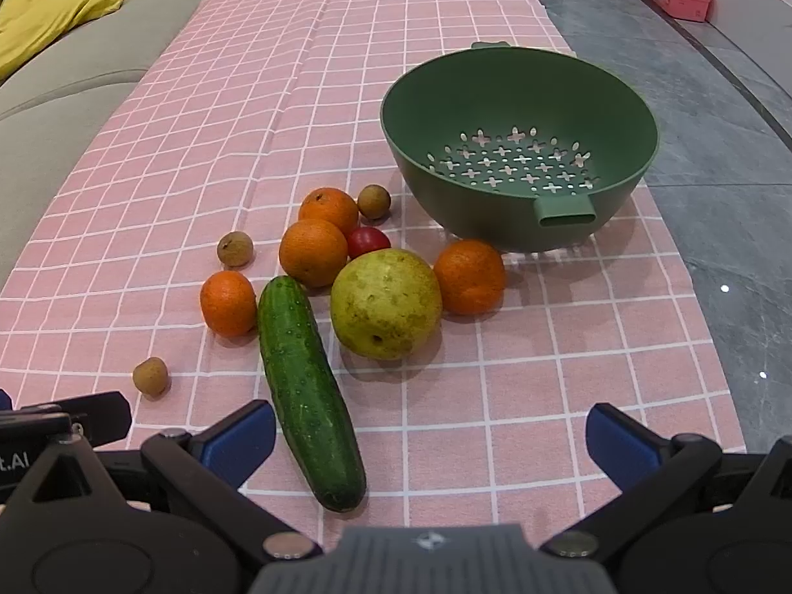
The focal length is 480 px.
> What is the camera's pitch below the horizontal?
54°
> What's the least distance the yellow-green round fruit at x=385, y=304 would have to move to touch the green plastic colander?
41 mm
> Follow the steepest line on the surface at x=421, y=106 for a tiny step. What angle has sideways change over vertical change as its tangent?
16°
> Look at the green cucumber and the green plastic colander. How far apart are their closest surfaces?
87 mm
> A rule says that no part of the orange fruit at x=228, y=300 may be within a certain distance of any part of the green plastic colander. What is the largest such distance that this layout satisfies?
115 mm
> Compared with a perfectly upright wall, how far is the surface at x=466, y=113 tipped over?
17°
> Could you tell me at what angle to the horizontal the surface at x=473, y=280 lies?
47°
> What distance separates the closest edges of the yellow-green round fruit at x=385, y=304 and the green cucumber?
11 mm
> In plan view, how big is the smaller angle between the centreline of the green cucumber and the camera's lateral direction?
69°
